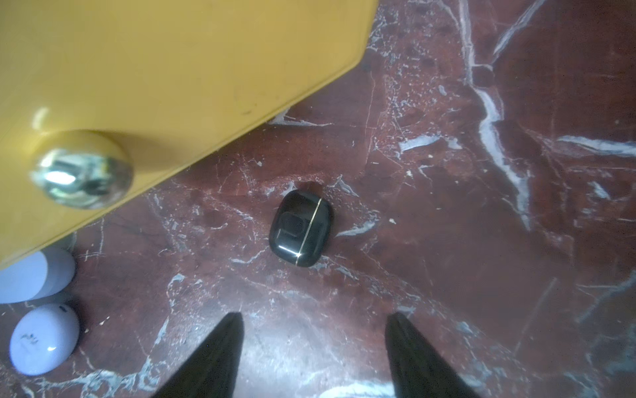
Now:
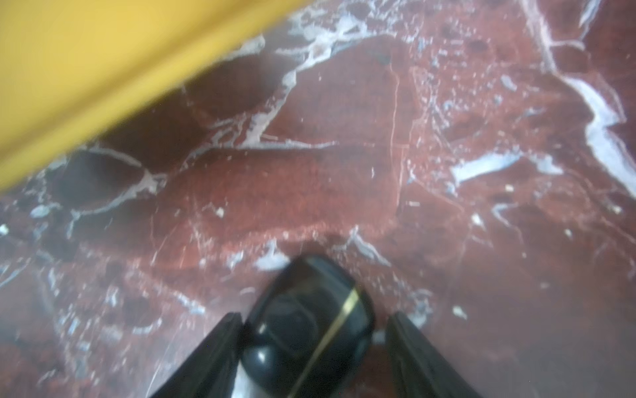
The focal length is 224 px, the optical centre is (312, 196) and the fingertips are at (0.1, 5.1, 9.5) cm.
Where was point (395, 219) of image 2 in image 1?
[363, 171]
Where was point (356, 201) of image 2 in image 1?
[342, 160]
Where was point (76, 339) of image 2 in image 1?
[177, 232]
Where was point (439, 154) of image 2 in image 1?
[394, 134]
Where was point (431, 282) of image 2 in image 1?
[379, 206]
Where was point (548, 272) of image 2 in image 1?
[442, 202]
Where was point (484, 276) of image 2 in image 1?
[408, 203]
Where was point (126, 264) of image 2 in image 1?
[203, 192]
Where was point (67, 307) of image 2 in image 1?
[169, 215]
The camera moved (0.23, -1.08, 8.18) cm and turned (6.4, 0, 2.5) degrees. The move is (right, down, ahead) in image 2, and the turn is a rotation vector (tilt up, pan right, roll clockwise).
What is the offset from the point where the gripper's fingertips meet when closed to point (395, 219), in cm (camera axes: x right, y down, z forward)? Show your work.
Same point in image 1: (363, 171)
Lens distortion: small
Corrected for the turn = (363, 171) rotated by (-6.4, 0, -2.5) degrees = (362, 194)
Shift in x = 362 - 395 = -33 px
Pixels from centre = 362 - 312 = 50 px
Depth = (focal length × move right - pixels from centre × move ahead) / shift = (224 × 0.23 - 50 × 8.18) / (-33) = (51.52 - 409) / (-33) = -357.48 / (-33) = 10.8 cm
Right of the camera = (x - centre x) × depth / focal length = (395 - 312) × 10.8 / 224 = 4.0 cm
Down from the camera = (y - centre y) × depth / focal length = (219 - 196) × 10.8 / 224 = 1.1 cm
From the fingertips = (right, down, depth) - fingertips = (4.0, 1.1, 10.8) - (0.1, 5.1, 9.5) = (3.9, -4.0, 1.3) cm
Would closing now pinch that exact spot? no
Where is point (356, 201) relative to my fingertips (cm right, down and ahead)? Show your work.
Same point in image 1: (342, 160)
Lens distortion: small, but non-square pixels can throw off triangulation
Estimated depth ≈ 11.7 cm
Right of the camera = (x - centre x) × depth / focal length = (356 - 312) × 11.7 / 224 = 2.3 cm
Down from the camera = (y - centre y) × depth / focal length = (201 - 196) × 11.7 / 224 = 0.3 cm
From the fingertips = (right, down, depth) - fingertips = (2.3, 0.3, 11.7) - (0.1, 5.1, 9.5) = (2.2, -4.8, 2.2) cm
Would closing now pinch that exact spot? no
